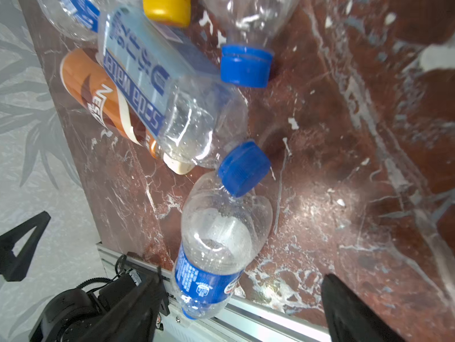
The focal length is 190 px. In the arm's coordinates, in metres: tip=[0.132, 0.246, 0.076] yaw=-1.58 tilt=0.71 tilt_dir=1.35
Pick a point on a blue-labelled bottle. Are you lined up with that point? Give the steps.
Blue-labelled bottle: pixel (226, 223)
Going straight down, the gripper lands at: (295, 221)
Offset right in the image ≈ -0.022 m
Offset up in the image ≈ 0.015 m
Image right, in the arm's axes = (cos(yaw), sin(yaw)) = (cos(-1.58), sin(-1.58)) = (-0.009, -1.000)
Image up, in the arm's axes = (-sin(yaw), cos(yaw)) = (1.000, -0.009)
Move = offset right × image right + offset up × image up = -0.022 × (-0.009, -1.000) + 0.015 × (1.000, -0.009) = (0.015, 0.022) m
Target = tip + move = (0.132, 0.246) + (0.015, 0.022) = (0.147, 0.268) m
Distance to move = √(0.015² + 0.022²) = 0.027 m
Lined up (within 0.02 m)? 0.027 ≥ 0.02, so no
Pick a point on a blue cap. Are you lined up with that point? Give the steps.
Blue cap: pixel (245, 165)
Going straight down, the gripper lands at: (295, 221)
Offset right in the image ≈ -0.019 m
Offset up in the image ≈ 0.046 m
Image right, in the arm's axes = (cos(yaw), sin(yaw)) = (cos(-1.58), sin(-1.58)) = (-0.009, -1.000)
Image up, in the arm's axes = (-sin(yaw), cos(yaw)) = (1.000, -0.009)
Move = offset right × image right + offset up × image up = -0.019 × (-0.009, -1.000) + 0.046 × (1.000, -0.009) = (0.046, 0.019) m
Target = tip + move = (0.132, 0.246) + (0.046, 0.019) = (0.178, 0.265) m
Distance to move = √(0.046² + 0.019²) = 0.050 m
Lined up (within 0.02 m)? 0.050 ≥ 0.02, so no
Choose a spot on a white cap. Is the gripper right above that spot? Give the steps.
White cap: pixel (182, 169)
Going straight down, the gripper lands at: (295, 221)
Offset right in the image ≈ -0.099 m
Offset up in the image ≈ 0.024 m
Image right, in the arm's axes = (cos(yaw), sin(yaw)) = (cos(-1.58), sin(-1.58)) = (-0.009, -1.000)
Image up, in the arm's axes = (-sin(yaw), cos(yaw)) = (1.000, -0.009)
Move = offset right × image right + offset up × image up = -0.099 × (-0.009, -1.000) + 0.024 × (1.000, -0.009) = (0.025, 0.099) m
Target = tip + move = (0.132, 0.246) + (0.025, 0.099) = (0.157, 0.345) m
Distance to move = √(0.025² + 0.099²) = 0.102 m
Lined up (within 0.02 m)? 0.102 ≥ 0.02, so no
